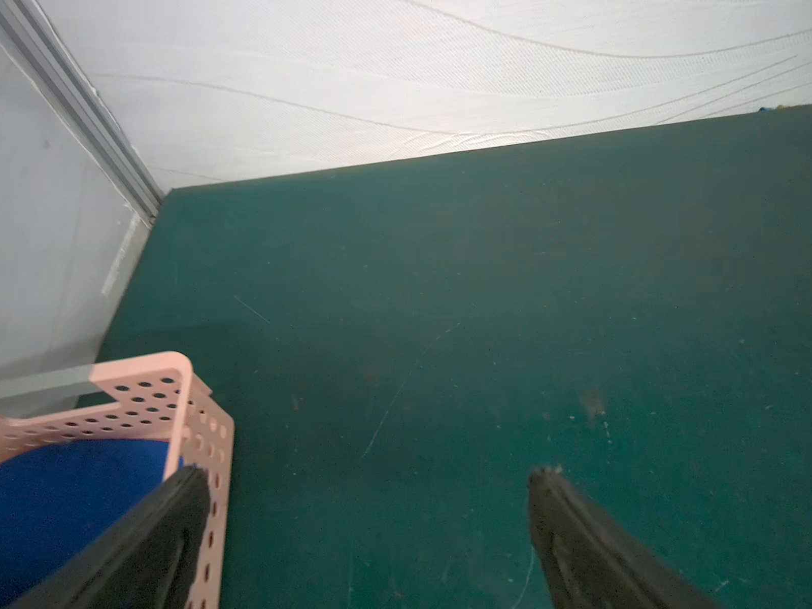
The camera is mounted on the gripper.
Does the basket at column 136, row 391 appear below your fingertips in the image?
No.
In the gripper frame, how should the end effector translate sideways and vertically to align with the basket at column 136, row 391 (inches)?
You'd move 5.7 in to the left and 2.4 in down.
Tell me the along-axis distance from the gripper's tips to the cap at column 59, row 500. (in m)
0.083 m along the approach axis.
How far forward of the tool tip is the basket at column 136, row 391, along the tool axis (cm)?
Something like 10.3 cm.
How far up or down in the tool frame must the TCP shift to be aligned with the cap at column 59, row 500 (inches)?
The up/down offset of the cap at column 59, row 500 from the tool axis, in the gripper's own frame, is 5.1 in down.
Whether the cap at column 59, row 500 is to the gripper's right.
No
